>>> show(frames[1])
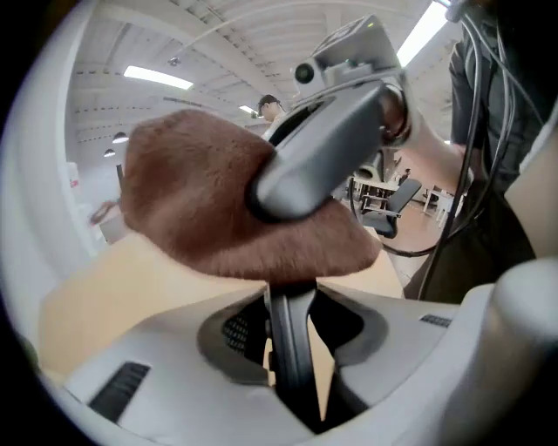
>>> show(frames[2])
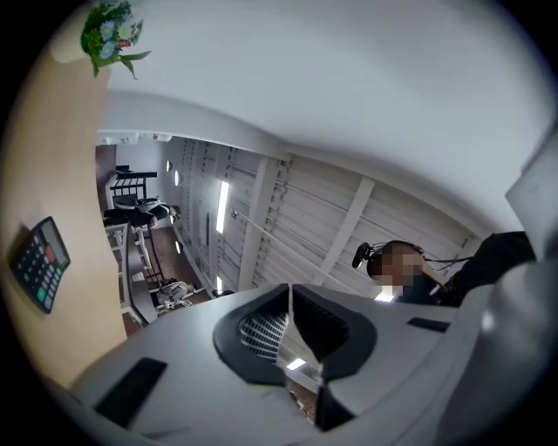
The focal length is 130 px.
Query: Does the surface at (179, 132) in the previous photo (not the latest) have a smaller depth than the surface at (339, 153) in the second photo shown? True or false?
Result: True.
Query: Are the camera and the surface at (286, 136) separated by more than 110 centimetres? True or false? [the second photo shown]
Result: True.
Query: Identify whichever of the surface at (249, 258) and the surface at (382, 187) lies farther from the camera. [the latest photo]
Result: The surface at (249, 258).
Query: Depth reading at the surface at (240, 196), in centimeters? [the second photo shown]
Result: 307.6 centimetres.
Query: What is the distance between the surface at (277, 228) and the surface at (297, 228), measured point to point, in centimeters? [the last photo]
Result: 48.3 centimetres.
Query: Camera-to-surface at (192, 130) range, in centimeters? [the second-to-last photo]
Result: 6.2 centimetres.
